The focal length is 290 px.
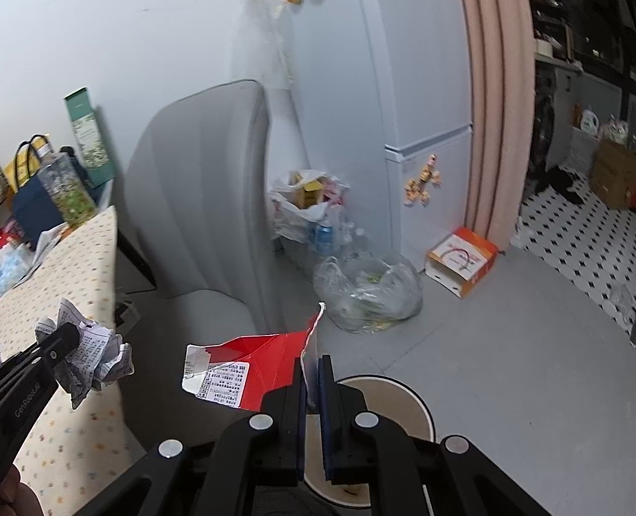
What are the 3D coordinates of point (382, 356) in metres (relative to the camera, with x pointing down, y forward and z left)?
(0.334, 0.949, -0.222)

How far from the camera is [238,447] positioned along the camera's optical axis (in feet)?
0.19

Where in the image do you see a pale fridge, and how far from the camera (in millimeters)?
(423, 104), 745 millimeters

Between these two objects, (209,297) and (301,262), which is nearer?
(209,297)

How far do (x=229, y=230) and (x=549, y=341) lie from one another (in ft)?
3.73

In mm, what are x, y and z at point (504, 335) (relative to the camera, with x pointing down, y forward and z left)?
(264, 894, -691)

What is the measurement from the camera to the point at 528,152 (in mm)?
822

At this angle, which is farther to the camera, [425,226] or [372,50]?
[425,226]

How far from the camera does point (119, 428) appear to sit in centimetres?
20.6

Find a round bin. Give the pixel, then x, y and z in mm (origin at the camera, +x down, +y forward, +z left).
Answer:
[408, 405], at (261, 464, -167)

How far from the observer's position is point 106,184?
756 millimetres

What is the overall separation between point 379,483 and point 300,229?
1.05 metres

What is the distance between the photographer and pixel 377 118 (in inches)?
30.40

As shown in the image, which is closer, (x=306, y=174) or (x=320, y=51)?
(x=320, y=51)

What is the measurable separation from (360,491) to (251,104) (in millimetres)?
775

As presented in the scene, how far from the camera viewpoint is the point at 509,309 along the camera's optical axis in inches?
38.10

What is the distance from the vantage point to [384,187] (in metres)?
0.93

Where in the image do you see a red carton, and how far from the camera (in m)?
[260, 362], 0.150 m

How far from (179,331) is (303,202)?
2.360 feet

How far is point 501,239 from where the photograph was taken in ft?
3.59
